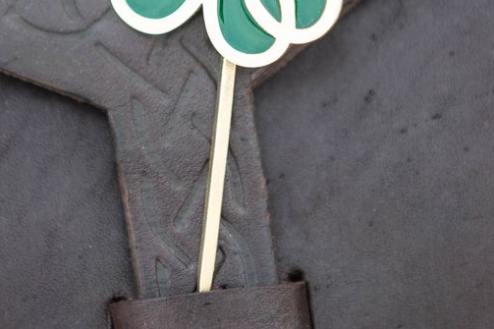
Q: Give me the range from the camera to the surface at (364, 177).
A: 10.0 inches
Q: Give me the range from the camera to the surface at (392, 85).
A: 10.0 inches
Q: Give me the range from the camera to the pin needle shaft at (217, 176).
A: 9.7 inches
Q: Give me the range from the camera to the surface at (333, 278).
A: 9.9 inches
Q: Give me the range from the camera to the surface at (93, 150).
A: 10.0 inches
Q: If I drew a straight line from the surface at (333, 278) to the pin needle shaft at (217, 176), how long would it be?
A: 1.0 inches
